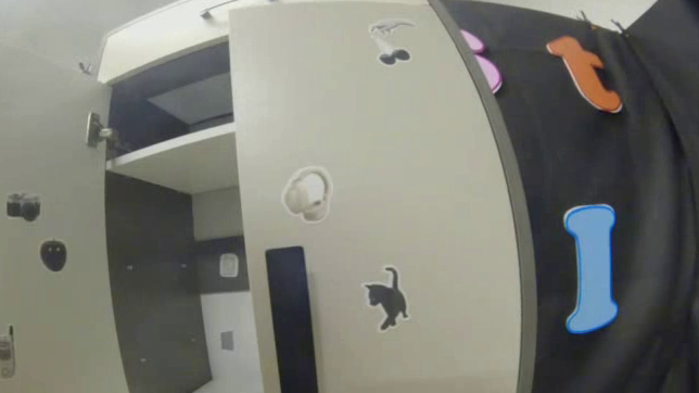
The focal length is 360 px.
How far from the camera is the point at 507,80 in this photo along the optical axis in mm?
741

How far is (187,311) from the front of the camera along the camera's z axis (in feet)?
1.846

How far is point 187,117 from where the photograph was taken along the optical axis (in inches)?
26.44

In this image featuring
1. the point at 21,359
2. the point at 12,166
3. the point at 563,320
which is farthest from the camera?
the point at 563,320

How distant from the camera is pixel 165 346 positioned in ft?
1.544

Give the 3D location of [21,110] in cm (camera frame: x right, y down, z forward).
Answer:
(-37.7, -15.5, 27.5)

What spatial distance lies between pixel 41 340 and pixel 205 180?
426 millimetres

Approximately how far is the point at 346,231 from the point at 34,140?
393mm

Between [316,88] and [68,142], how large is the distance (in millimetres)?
339

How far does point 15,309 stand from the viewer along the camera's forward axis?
8.78 inches

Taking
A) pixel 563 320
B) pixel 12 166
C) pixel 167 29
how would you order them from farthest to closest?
pixel 563 320, pixel 167 29, pixel 12 166

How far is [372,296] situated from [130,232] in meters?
0.412

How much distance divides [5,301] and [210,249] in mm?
440

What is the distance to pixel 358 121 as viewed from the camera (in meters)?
0.307

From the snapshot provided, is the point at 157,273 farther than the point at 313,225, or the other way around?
the point at 157,273

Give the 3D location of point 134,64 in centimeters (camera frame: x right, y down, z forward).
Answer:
(-31.4, -25.9, 44.2)

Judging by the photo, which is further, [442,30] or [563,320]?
[563,320]

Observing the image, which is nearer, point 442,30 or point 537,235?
point 442,30

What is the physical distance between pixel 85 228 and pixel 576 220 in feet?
2.854

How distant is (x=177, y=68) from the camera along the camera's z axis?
1.552 ft

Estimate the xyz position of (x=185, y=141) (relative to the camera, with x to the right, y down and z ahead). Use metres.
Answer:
(-0.214, -0.093, 0.431)

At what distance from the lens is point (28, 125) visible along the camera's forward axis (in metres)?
0.288

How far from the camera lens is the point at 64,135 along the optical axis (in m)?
0.350
